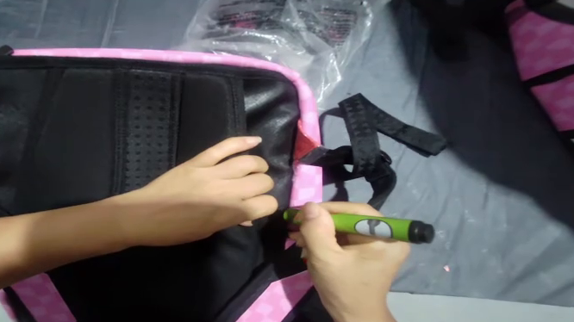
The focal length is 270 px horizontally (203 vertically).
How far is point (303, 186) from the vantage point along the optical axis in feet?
0.939

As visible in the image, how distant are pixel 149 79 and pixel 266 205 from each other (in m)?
0.156

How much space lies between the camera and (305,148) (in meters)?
0.270

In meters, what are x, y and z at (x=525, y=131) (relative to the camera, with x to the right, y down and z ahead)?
(0.272, -0.044, 0.470)

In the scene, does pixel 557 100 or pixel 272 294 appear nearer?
pixel 272 294

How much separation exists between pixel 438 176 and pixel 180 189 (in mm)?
342

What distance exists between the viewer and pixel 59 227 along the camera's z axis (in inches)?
5.85

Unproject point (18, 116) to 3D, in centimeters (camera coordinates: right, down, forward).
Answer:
(-20.2, -4.9, 15.8)

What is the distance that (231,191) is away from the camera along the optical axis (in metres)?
0.197

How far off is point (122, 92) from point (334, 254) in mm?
229

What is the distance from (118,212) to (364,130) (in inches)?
10.47

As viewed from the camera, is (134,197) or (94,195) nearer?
(134,197)

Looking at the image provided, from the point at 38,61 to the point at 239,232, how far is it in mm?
258

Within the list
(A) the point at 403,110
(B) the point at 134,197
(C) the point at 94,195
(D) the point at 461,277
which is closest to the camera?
(B) the point at 134,197

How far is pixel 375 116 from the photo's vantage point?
0.417 m

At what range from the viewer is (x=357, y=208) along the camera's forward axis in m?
0.241

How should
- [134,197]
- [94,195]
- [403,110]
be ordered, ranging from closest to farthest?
[134,197]
[94,195]
[403,110]

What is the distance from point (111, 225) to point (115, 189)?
68 mm

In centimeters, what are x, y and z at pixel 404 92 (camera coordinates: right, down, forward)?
(14.0, -11.9, 44.9)

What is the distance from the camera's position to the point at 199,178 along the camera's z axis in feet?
0.627

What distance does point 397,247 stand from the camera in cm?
22.6

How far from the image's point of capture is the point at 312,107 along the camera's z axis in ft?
0.899
